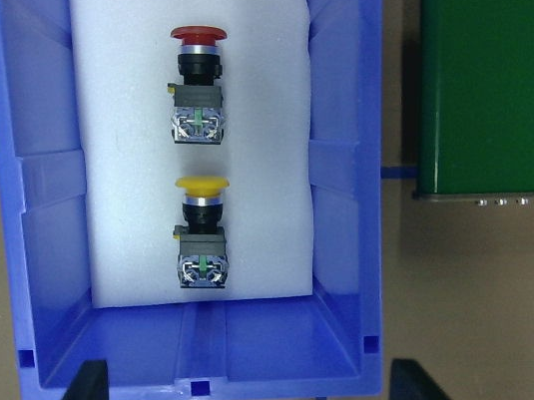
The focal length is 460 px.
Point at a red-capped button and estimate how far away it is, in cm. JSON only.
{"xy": [191, 35], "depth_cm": 30.3}
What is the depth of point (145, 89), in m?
0.338
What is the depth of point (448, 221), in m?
0.387
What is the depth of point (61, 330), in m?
0.294
